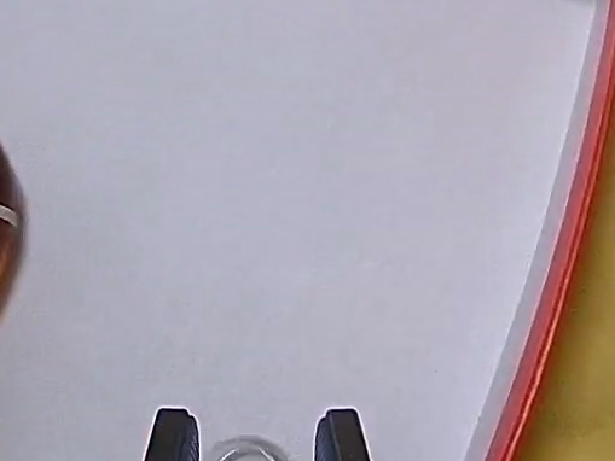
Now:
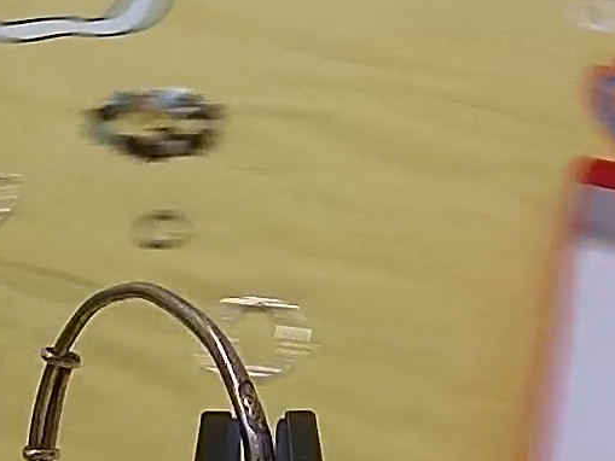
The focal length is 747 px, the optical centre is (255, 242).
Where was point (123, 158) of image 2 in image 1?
out of view
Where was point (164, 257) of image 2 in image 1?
out of view
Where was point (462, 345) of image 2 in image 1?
out of view
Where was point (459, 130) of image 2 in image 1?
out of view
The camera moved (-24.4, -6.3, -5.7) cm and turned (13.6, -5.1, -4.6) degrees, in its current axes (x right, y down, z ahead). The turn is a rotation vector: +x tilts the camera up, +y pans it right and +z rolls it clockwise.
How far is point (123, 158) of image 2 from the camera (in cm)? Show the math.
Match in image 1: out of view, so can't triangulate
Estimated depth ~ 38.5 cm
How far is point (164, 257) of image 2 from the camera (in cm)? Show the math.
Match in image 1: out of view, so can't triangulate
Estimated depth ~ 33.3 cm
